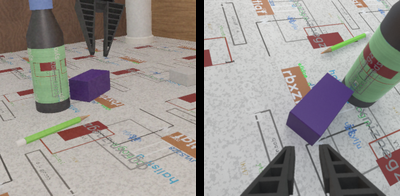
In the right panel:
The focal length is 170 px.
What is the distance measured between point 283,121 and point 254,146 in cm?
3.8

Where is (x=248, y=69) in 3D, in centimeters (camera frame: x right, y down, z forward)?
(-6.5, -3.4, 20.8)

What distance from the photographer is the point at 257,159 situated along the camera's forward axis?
0.524 feet

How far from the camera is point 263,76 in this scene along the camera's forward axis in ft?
0.678

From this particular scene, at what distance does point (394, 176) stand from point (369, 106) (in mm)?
81

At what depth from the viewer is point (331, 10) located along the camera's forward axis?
0.303m

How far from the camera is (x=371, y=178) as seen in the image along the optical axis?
0.171m

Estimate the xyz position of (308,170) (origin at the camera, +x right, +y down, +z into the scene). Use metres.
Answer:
(0.006, 0.070, 0.163)

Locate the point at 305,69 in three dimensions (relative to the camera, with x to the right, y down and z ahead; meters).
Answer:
(0.005, -0.038, 0.225)

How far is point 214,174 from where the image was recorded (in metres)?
0.148

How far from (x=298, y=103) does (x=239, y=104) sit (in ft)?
0.227

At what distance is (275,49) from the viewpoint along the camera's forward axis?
0.232 metres

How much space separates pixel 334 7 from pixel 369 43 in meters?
0.191

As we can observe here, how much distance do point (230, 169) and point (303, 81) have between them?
123 millimetres

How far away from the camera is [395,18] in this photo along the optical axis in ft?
0.417

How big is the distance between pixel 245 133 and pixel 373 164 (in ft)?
0.449

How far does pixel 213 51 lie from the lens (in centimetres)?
21.2

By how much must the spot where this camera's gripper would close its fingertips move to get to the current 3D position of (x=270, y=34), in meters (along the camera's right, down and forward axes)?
(-0.048, -0.129, 0.126)

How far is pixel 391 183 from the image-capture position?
0.172 m
